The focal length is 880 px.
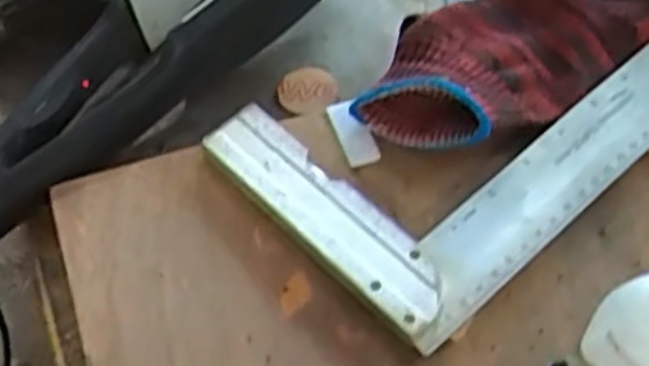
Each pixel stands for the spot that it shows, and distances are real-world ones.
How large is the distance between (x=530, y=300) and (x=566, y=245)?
0.03 metres

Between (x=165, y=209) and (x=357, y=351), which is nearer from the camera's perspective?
(x=357, y=351)

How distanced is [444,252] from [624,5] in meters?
0.19

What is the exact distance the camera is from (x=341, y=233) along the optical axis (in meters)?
0.40

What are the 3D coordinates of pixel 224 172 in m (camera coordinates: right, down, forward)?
(-0.049, -0.005, 0.427)

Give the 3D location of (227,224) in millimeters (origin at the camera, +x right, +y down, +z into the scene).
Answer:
(-46, 20, 419)

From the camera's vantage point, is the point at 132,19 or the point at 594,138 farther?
the point at 132,19

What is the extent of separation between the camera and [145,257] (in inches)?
15.95

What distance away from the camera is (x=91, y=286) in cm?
40.4

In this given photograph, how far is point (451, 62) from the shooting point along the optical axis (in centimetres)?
45.3

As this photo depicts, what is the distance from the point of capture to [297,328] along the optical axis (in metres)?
0.39

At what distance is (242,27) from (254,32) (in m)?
0.01

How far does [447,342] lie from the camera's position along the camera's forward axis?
0.38 meters

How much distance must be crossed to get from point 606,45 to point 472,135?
0.11 meters

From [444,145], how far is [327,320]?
104mm

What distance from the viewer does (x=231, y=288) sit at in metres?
0.40

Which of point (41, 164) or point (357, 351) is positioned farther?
point (41, 164)

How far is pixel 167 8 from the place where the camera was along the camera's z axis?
0.49 m

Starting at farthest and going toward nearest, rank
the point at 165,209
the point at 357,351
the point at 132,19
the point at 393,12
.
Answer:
the point at 393,12 → the point at 132,19 → the point at 165,209 → the point at 357,351

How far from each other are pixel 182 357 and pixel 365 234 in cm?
9.7

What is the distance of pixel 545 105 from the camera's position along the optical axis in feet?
1.47

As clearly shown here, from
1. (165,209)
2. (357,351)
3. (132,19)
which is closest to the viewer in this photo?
(357,351)

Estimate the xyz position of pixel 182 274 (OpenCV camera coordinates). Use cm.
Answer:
(-6.5, 4.2, 40.2)
